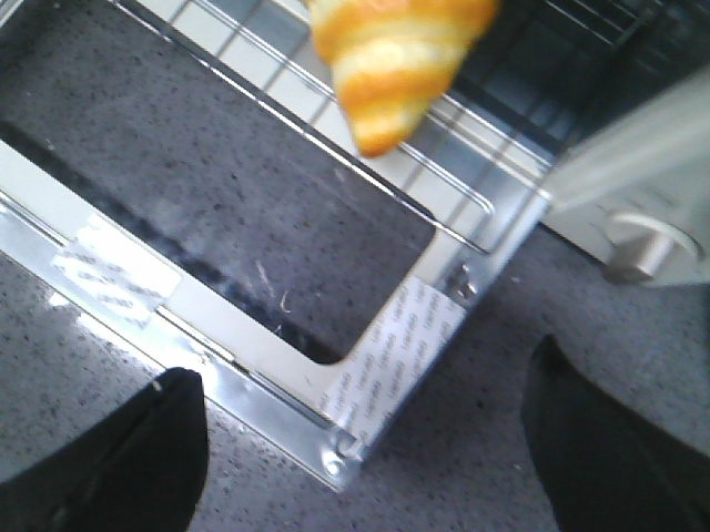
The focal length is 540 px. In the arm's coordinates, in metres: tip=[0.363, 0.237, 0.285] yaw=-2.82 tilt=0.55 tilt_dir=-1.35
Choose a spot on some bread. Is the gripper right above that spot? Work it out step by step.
Bread: at (395, 52)
Where the gripper would land: (347, 380)
Error right in the picture ≈ 0.015 m
Error up in the picture ≈ 0.108 m
Picture right, in the arm's axes = (cos(yaw), sin(yaw)) = (cos(-2.82), sin(-2.82)) = (-0.949, -0.316)
Picture up, in the arm's axes = (-sin(yaw), cos(yaw)) = (0.316, -0.949)
Move = error right · picture right + error up · picture up = 0.015 · (-0.949, -0.316) + 0.108 · (0.316, -0.949) = (0.020, -0.107) m
Goal = tip + move = (0.363, 0.237) + (0.020, -0.107) = (0.383, 0.130) m
Distance to move = √(0.020² + (-0.107)²) = 0.109 m
Lined up (within 0.02 m)? 0.109 ≥ 0.02, so no
